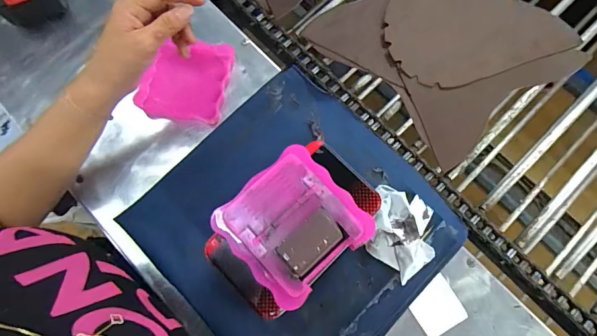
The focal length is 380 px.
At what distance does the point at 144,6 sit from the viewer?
36.4 centimetres

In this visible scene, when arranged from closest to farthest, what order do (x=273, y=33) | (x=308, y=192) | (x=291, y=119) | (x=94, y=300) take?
(x=94, y=300), (x=308, y=192), (x=291, y=119), (x=273, y=33)

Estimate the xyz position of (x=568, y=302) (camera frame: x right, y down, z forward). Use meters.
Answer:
(0.322, 0.161, 0.459)

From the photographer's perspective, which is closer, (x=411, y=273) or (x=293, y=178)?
(x=293, y=178)

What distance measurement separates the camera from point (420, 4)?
1.782ft

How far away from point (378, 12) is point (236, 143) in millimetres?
278

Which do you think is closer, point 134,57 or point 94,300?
point 94,300

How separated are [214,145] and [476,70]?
361 mm

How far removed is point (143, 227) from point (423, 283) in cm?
33.1

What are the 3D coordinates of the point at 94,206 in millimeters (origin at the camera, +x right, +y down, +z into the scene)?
(-242, 46, 456)

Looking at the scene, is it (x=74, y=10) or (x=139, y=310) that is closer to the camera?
(x=139, y=310)

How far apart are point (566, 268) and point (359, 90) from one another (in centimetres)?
33.5

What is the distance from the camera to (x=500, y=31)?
51.2 cm

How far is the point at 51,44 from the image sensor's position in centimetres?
51.0

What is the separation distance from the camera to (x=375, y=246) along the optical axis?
16.98 inches

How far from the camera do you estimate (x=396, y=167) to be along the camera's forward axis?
480 mm

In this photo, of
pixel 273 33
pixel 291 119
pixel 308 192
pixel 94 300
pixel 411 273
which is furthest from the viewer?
pixel 273 33

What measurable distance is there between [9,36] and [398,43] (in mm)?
525

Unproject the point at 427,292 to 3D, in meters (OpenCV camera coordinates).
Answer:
(0.148, 0.142, 0.439)

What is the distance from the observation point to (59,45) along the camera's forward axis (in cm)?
51.0

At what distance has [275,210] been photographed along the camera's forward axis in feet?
1.085

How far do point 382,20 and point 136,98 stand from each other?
349 mm

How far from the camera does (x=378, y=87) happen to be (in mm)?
524
